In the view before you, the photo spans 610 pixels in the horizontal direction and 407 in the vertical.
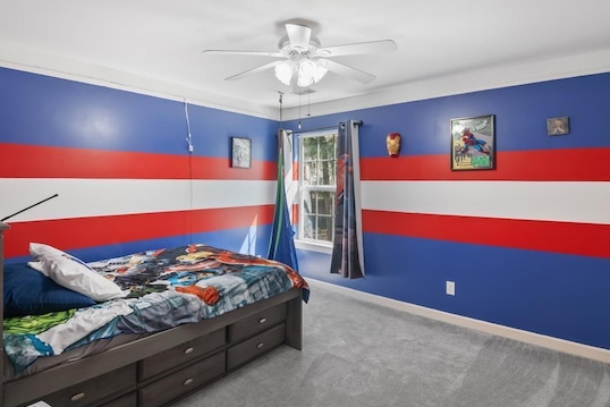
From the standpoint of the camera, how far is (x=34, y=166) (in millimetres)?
2649

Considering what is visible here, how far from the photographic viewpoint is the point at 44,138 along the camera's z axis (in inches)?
106

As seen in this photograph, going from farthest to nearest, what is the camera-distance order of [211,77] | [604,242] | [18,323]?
[211,77] > [604,242] > [18,323]

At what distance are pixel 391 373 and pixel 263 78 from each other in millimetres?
2720

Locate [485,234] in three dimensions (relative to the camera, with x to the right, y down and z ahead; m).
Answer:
(1.61, 0.27, 3.18)

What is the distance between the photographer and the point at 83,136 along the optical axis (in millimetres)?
2913

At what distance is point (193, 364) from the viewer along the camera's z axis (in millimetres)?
2223

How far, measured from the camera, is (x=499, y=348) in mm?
2872

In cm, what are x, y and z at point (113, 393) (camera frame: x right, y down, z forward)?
(-101, 100, 186)

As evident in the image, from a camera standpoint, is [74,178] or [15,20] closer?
[15,20]

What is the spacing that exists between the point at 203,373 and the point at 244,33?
88.1 inches

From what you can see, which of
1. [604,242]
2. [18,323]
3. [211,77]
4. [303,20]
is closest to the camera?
[18,323]

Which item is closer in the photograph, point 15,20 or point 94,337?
point 94,337

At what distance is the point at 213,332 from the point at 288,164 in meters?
2.67

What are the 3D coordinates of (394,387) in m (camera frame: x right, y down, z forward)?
(0.58, 1.20, 2.35)

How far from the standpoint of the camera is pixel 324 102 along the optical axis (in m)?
4.27

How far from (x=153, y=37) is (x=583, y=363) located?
153 inches

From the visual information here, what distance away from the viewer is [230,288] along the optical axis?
7.79 ft

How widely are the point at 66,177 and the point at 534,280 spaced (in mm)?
3935

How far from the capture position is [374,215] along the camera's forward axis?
3922mm

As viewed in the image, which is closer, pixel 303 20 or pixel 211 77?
pixel 303 20

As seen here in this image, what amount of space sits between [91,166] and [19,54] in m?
0.94

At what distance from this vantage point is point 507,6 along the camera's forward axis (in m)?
1.96
